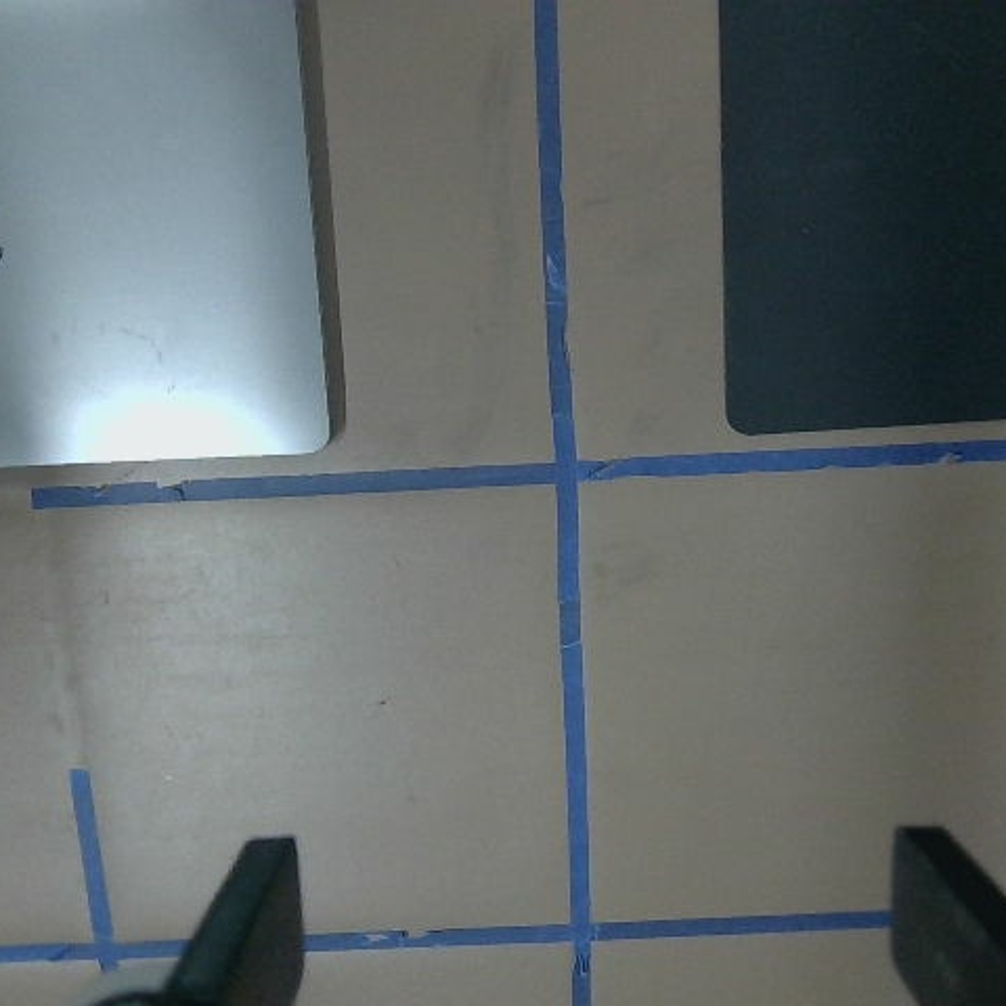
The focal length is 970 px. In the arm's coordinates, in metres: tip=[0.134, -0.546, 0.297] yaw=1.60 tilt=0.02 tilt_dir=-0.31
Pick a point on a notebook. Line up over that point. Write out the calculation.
Notebook: pixel (76, 208)
Where the gripper would land: (549, 541)
Gap right in the picture: about -0.203 m
Gap up in the picture: about 0.155 m
Picture right, in the arm's axes = (cos(yaw), sin(yaw)) = (cos(1.60), sin(1.60)) = (-0.029, 1.000)
Picture up, in the arm's axes = (-sin(yaw), cos(yaw)) = (-1.000, -0.029)
Move = gap right * picture right + gap up * picture up = -0.203 * (-0.029, 1.000) + 0.155 * (-1.000, -0.029) = (-0.149, -0.207) m
New position = tip + move = (0.134, -0.546) + (-0.149, -0.207) = (-0.015, -0.753) m
Distance to move = sqrt((-0.149)^2 + (-0.207)^2) = 0.255 m
Lined up already (within 0.02 m)? 0.255 >= 0.02, so no
